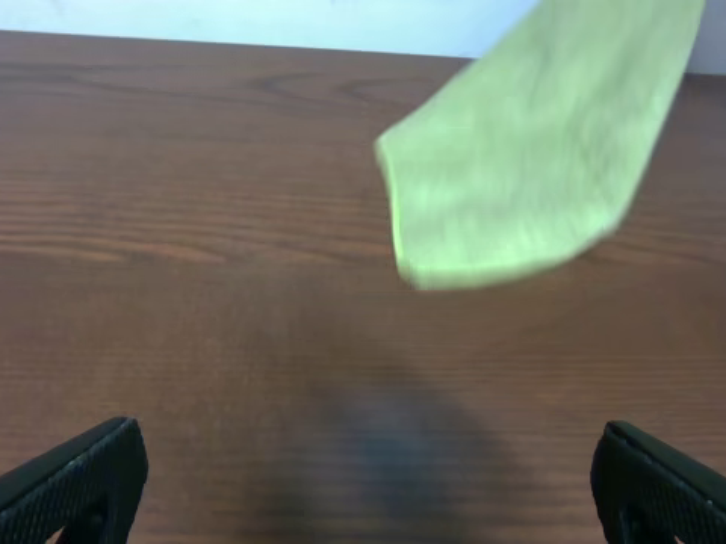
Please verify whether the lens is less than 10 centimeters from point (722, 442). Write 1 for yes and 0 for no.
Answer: 0
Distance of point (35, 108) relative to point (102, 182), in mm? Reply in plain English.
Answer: The distance of point (102, 182) from point (35, 108) is about 137 millimeters.
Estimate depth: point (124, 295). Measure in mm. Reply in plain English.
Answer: From where the picture was taken, point (124, 295) is about 289 millimeters away.
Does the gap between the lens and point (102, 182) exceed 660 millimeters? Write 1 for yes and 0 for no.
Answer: 0
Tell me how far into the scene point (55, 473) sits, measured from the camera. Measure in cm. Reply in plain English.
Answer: The camera is separated from point (55, 473) by 7.0 centimeters.
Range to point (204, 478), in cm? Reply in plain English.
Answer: Point (204, 478) sits 22.0 centimeters from the camera.
